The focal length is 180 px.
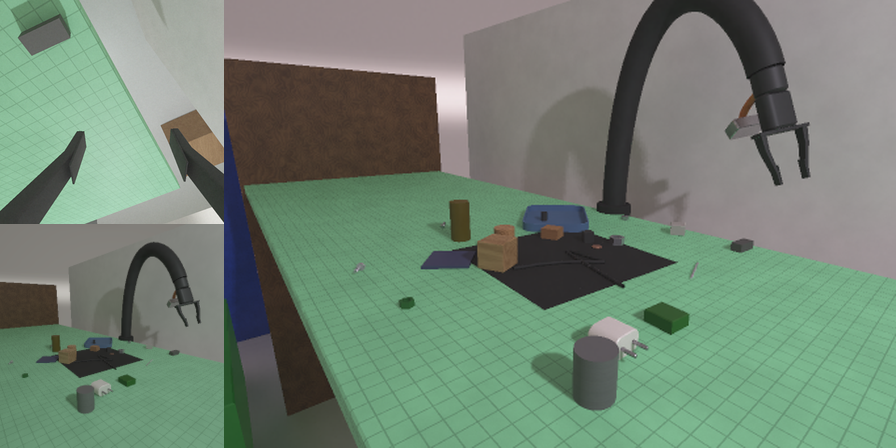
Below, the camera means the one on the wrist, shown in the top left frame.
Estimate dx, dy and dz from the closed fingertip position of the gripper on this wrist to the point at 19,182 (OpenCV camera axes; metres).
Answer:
(-0.189, 0.119, 0.247)

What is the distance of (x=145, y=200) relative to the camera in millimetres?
525

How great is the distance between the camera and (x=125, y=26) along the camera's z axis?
3.639 feet

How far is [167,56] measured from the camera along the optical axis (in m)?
0.735

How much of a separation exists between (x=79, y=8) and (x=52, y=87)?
10.0 cm

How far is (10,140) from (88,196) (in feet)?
0.811

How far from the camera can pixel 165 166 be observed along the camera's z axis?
0.417 meters

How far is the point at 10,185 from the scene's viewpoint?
0.374 meters

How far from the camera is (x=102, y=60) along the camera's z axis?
225 mm

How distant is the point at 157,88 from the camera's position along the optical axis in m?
1.444

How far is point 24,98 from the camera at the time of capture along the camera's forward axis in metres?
0.248

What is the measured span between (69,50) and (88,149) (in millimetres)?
184

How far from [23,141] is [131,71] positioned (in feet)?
3.635

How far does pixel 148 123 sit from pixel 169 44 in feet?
3.742

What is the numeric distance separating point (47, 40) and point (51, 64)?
0.038 m

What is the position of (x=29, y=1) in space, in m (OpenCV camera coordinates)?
(-0.076, -0.103, 0.178)

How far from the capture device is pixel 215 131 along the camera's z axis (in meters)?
0.539

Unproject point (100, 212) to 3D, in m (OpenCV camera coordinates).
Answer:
(-0.032, 0.285, 0.530)

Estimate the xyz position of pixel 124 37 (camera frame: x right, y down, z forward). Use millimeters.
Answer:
(82, -465, 1151)
